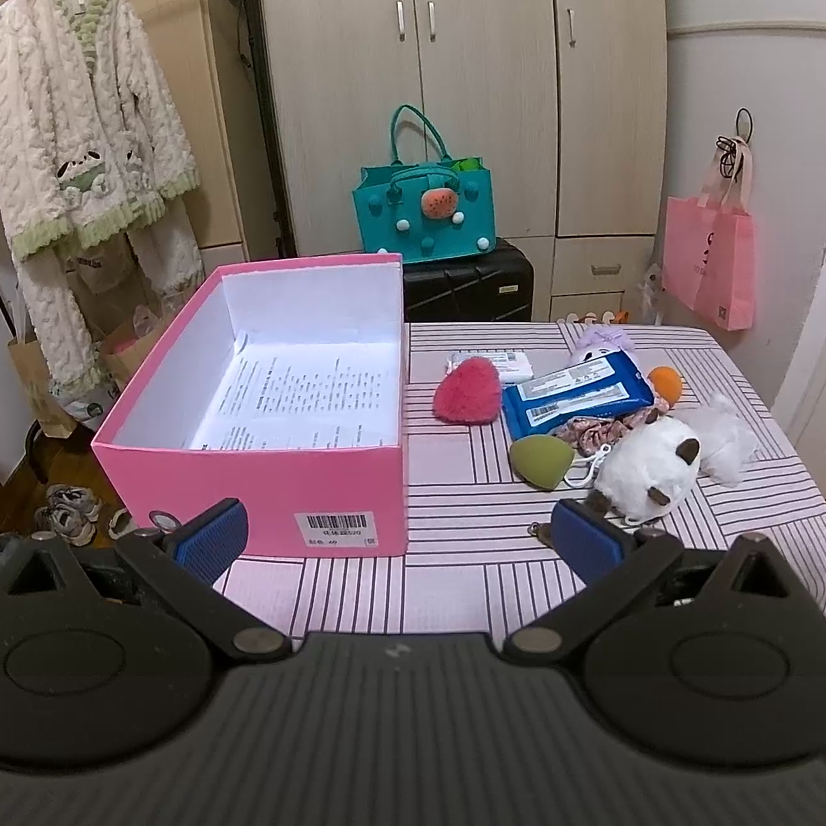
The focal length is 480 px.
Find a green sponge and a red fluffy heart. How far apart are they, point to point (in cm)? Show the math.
Green sponge: pixel (542, 462), depth ≈ 33.6 cm
Red fluffy heart: pixel (469, 399), depth ≈ 40.1 cm
Offset in the image plane ≈ 6.5 cm
Depth offset = 40.1 - 33.6 = 6.5 cm
Total distance = √(offset in the image plane² + depth offset²) = √(6.5² + 6.5²) = 9.2 cm
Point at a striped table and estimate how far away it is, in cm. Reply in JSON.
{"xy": [485, 572], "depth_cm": 29.5}
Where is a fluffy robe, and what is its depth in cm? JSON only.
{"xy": [84, 140], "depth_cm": 67.8}
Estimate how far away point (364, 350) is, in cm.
51.1
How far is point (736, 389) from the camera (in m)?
0.424
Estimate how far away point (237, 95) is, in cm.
105.8
